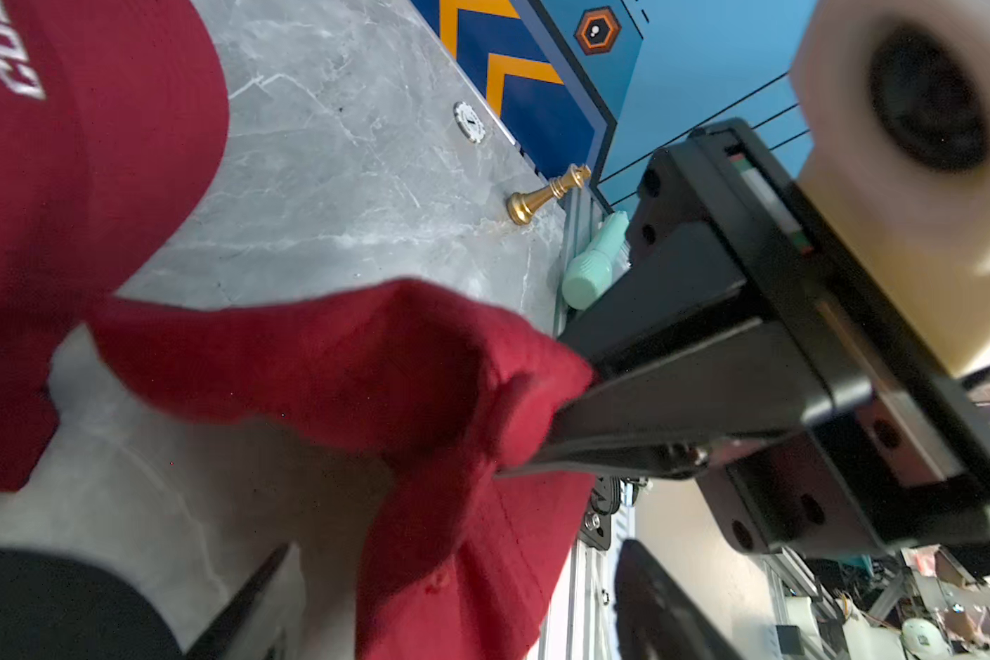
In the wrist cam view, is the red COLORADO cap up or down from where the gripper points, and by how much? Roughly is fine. 7 cm up
